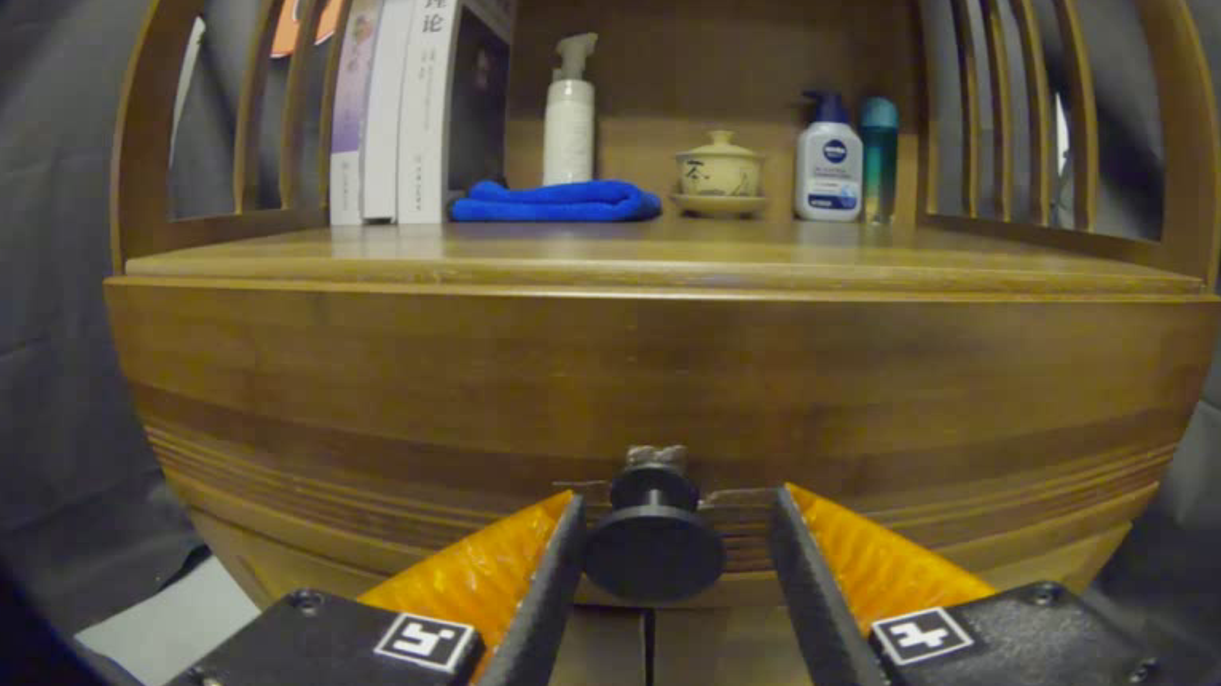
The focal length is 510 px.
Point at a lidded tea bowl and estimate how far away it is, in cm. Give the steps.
Position in the image: (721, 173)
Endpoints: (678, 174), (761, 174)
Size in the image = 761 - 678 = 83 px
Actual size ≈ 6.8 cm
Distance from the camera = focal length * actual size / size in the image = 510 * 6.8 / 83 = 41.8 cm
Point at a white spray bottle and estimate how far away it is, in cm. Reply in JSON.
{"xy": [569, 115], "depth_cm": 41.8}
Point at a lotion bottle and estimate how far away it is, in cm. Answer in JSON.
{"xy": [826, 161], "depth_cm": 43.8}
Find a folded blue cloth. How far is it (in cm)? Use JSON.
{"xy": [555, 201], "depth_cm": 34.2}
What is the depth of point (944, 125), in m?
0.42
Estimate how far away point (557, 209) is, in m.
0.33
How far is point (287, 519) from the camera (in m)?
0.15
